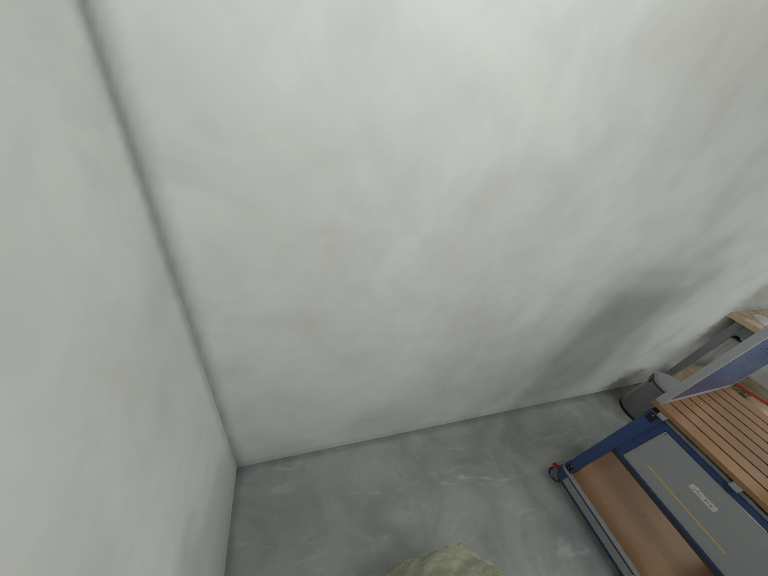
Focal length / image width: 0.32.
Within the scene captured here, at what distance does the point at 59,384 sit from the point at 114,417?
0.448 feet

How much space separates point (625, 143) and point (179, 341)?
1.30 metres

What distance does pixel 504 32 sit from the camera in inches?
20.27

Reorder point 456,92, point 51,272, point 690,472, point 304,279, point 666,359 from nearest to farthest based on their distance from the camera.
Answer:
point 51,272, point 456,92, point 304,279, point 690,472, point 666,359

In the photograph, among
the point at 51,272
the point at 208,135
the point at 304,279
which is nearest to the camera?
the point at 51,272

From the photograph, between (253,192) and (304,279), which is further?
(304,279)

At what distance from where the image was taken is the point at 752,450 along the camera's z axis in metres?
1.04

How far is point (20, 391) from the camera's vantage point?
0.27 metres

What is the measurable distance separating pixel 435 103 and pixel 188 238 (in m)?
0.60

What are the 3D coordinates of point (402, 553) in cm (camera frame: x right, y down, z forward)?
(8.5, 121.5, 123.7)

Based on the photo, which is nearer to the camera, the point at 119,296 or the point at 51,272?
the point at 51,272

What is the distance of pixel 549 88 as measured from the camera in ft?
1.98

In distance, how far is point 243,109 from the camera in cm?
48.3

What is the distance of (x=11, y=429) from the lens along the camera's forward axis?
26.5cm

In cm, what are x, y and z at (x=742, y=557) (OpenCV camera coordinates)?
(126.2, 94.8, 95.2)

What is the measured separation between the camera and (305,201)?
616 millimetres

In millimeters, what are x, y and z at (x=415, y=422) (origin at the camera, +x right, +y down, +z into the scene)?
(189, 805, 1618)

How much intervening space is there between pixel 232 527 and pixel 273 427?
46.5 cm

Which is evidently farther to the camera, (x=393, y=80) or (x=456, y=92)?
(x=456, y=92)

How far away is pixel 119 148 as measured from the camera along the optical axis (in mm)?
443

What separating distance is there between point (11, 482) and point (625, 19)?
1.17 metres

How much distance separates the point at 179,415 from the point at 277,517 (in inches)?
37.13

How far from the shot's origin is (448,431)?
1.73 meters
